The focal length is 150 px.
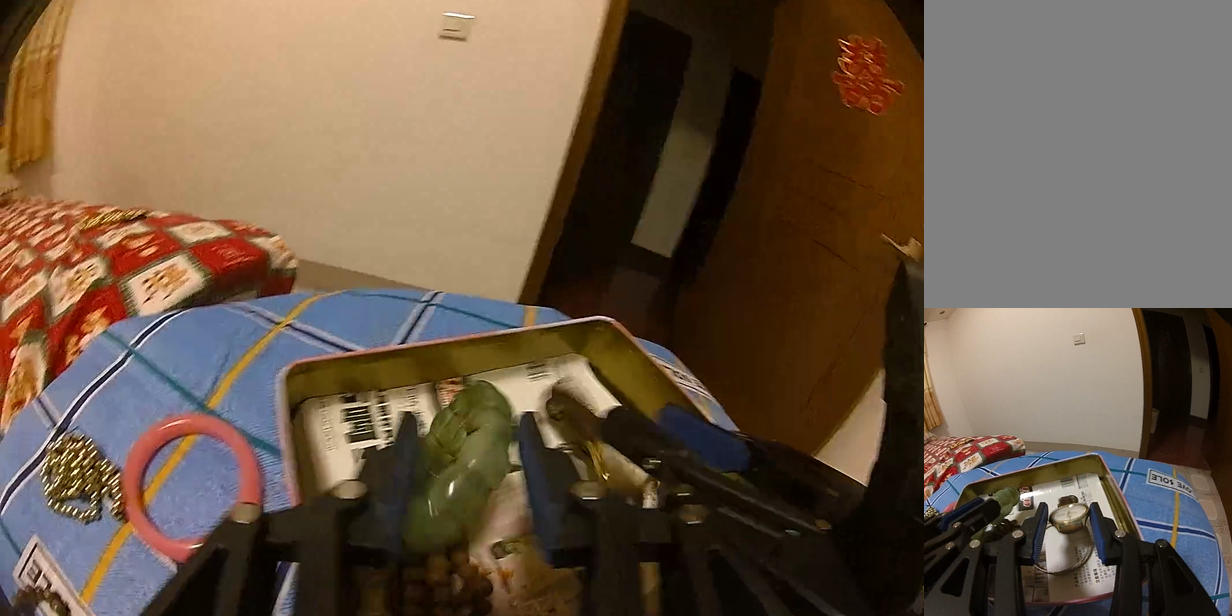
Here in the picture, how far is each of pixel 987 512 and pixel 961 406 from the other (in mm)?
2451

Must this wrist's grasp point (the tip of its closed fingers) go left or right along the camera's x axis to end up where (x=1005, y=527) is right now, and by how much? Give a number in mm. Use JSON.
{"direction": "left", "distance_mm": 71}

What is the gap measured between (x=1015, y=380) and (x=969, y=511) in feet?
4.78

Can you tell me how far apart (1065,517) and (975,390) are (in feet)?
6.71

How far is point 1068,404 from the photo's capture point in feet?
3.85

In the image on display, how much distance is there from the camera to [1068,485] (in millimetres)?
196

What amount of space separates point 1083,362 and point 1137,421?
620mm

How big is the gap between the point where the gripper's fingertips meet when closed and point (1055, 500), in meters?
0.06

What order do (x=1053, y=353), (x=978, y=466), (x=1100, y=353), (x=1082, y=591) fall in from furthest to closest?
(x=1053, y=353) → (x=1100, y=353) → (x=978, y=466) → (x=1082, y=591)

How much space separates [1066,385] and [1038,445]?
74.1 cm

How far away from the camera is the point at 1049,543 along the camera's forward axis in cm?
13.6

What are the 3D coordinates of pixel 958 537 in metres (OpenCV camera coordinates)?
(-0.077, 0.048, 0.060)

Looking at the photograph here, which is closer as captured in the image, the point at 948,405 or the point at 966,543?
the point at 966,543

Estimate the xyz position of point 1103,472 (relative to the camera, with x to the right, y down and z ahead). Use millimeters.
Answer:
(31, 12, 177)

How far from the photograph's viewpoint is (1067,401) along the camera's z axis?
1.16m

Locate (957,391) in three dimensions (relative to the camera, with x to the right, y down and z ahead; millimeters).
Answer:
(-1800, -1130, 1445)

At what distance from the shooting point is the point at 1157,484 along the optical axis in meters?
0.18

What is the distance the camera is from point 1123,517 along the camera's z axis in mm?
120

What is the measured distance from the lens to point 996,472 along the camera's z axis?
0.821 feet

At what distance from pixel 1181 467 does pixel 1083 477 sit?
1.35m

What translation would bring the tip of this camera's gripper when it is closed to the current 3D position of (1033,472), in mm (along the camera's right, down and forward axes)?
(-49, -30, 57)

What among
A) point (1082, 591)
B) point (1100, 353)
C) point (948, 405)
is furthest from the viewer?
point (948, 405)

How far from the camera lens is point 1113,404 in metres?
1.05

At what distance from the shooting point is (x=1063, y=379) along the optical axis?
1046mm

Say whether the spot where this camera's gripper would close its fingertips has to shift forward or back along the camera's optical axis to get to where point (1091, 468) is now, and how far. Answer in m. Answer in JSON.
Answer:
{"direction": "forward", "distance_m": 0.067}

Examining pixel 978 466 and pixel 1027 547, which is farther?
pixel 978 466

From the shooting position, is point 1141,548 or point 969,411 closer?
point 1141,548
